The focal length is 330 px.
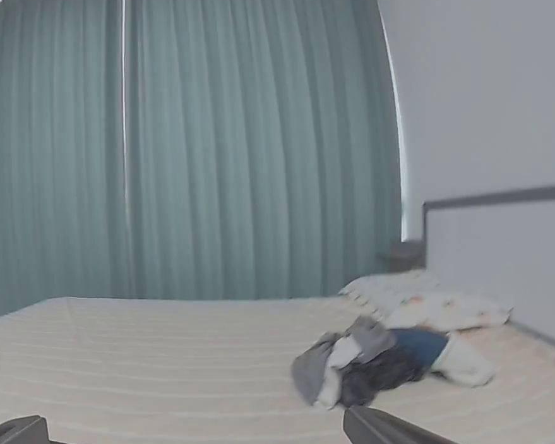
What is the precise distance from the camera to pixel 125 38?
189.3 cm

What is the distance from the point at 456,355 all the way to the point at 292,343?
484 millimetres

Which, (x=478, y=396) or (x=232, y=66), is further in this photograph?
(x=232, y=66)

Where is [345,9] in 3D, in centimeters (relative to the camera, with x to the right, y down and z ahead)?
(49.7, -137.0, 200.3)

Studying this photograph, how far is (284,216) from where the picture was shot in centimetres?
196.8

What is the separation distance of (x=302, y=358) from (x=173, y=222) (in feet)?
4.568

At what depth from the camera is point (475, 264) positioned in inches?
49.70

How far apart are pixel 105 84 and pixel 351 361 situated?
2.126m

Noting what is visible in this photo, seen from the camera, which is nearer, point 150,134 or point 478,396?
point 478,396

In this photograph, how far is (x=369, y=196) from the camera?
2017mm

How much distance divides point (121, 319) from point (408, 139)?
1.779m

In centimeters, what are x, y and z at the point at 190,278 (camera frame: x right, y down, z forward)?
(-52.0, 34.4, 192.3)

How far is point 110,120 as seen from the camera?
1884 mm

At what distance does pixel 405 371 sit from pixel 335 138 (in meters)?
1.518

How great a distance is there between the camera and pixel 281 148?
196.7 cm

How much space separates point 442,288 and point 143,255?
1610mm

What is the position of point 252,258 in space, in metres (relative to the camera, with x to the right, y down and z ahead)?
(-0.145, 0.212, 1.949)

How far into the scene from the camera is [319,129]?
6.516ft

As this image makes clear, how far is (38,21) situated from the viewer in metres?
1.842

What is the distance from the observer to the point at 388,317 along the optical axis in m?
1.120
